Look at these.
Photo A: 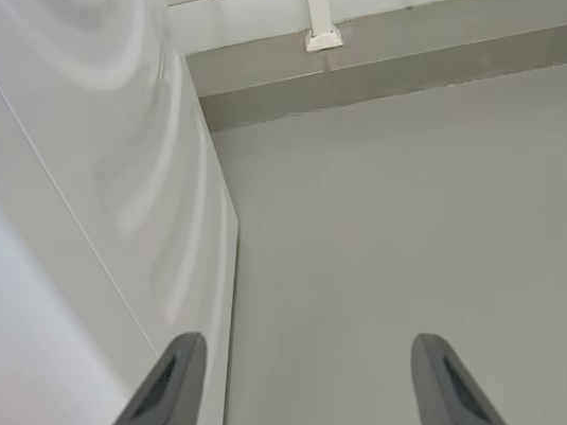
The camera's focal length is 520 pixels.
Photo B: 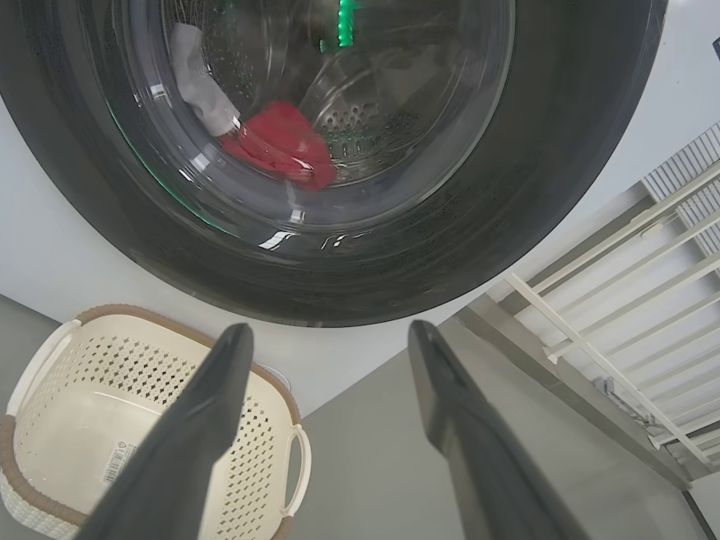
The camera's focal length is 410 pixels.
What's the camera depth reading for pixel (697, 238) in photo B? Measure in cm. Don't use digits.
One hundred forty-six centimetres.

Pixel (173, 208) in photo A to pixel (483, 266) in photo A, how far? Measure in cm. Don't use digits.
Thirty-seven centimetres.

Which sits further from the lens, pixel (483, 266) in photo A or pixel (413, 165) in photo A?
Pixel (413, 165) in photo A.

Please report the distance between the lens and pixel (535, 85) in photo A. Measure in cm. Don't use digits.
Ninety centimetres.

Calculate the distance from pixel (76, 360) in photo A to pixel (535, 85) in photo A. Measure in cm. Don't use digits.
Eighty-seven centimetres.

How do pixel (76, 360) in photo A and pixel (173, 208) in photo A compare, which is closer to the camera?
Pixel (76, 360) in photo A.

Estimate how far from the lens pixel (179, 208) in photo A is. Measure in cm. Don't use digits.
Forty-nine centimetres.

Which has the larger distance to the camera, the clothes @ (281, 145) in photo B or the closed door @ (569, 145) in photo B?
The clothes.

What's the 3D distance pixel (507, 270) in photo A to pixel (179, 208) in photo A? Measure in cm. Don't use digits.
Thirty-eight centimetres.

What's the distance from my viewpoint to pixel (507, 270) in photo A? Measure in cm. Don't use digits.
Fifty-nine centimetres.

